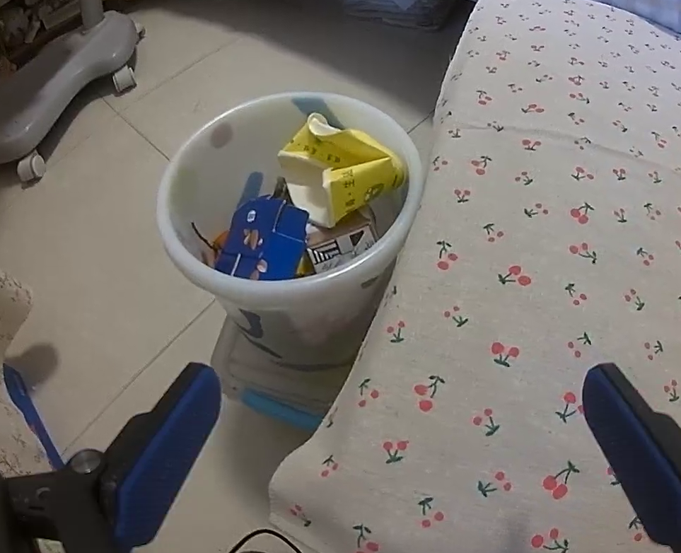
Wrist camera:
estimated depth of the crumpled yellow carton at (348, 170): 10.5 inches
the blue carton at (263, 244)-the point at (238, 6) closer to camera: The blue carton at (263, 244)
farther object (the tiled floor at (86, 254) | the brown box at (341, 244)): The tiled floor
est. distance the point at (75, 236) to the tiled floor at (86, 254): 2.4 inches
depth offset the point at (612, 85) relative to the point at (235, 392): -4.0 inches
